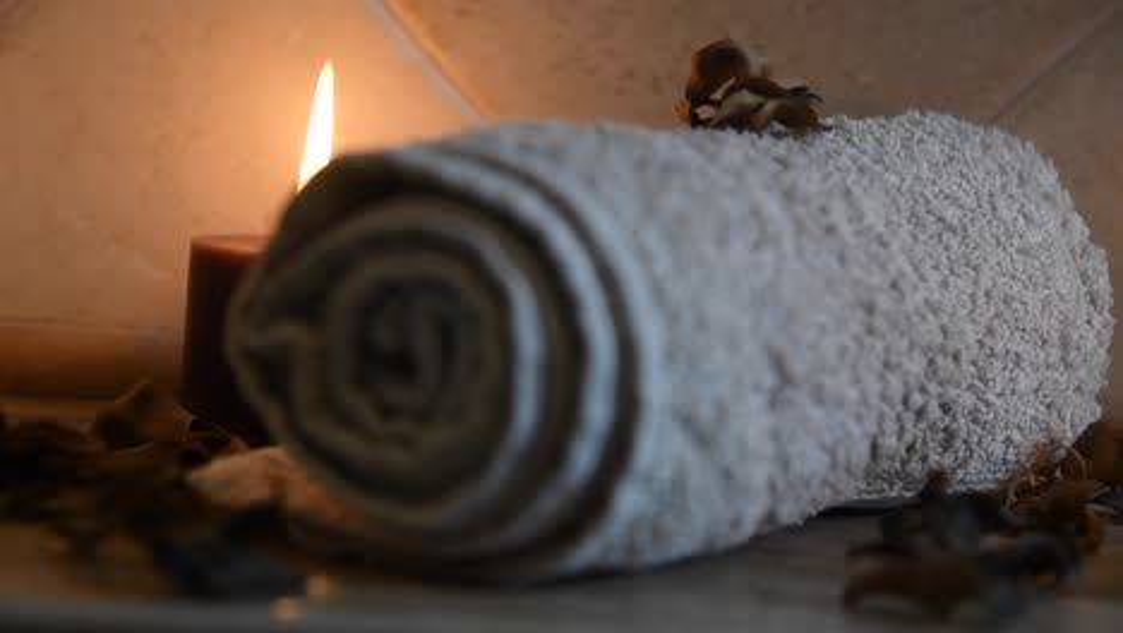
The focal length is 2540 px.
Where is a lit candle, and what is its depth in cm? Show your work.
Position in the image: (221, 284)
Endpoints: (193, 408), (327, 63)
Apparent size = sqrt((327 - 193)^2 + (408 - 63)^2) = 370 px
True size: about 10.7 cm
Distance = focal length * true size / apparent size = 2540 * 10.7 / 370 = 73.5 cm
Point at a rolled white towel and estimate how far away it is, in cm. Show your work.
Position in the image: (668, 332)
Endpoints: (236, 368), (1107, 288)
Apparent size = sqrt((1107 - 236)^2 + (368 - 288)^2) = 875 px
True size: about 20.2 cm
Distance = focal length * true size / apparent size = 2540 * 20.2 / 875 = 58.6 cm
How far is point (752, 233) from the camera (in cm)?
60.8
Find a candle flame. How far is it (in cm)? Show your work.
Position in the image: (320, 125)
Endpoints: (303, 188), (329, 63)
Apparent size = sqrt((329 - 303)^2 + (188 - 63)^2) = 128 px
True size: about 3.8 cm
Distance = focal length * true size / apparent size = 2540 * 3.8 / 128 = 75.4 cm
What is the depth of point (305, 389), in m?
0.581
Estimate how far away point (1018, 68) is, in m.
0.823
